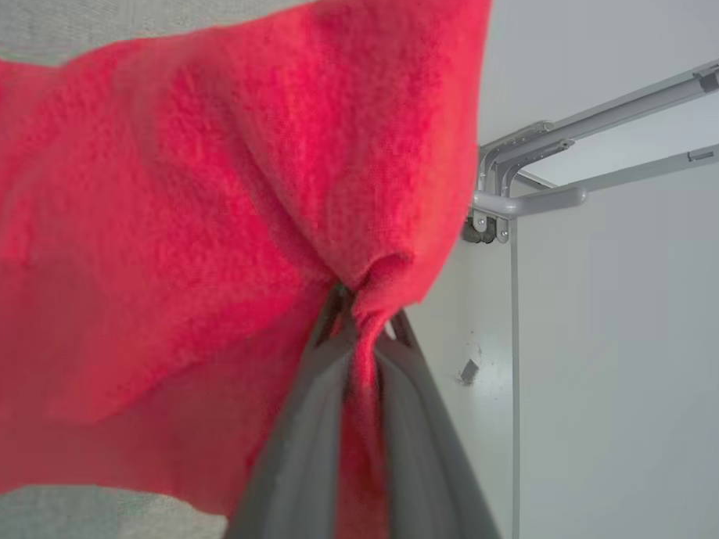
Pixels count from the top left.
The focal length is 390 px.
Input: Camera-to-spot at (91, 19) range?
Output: 21.1 centimetres
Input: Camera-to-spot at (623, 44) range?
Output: 67.0 centimetres
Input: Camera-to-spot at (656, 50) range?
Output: 67.8 centimetres
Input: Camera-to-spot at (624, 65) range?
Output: 71.8 centimetres
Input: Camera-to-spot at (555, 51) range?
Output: 69.1 centimetres
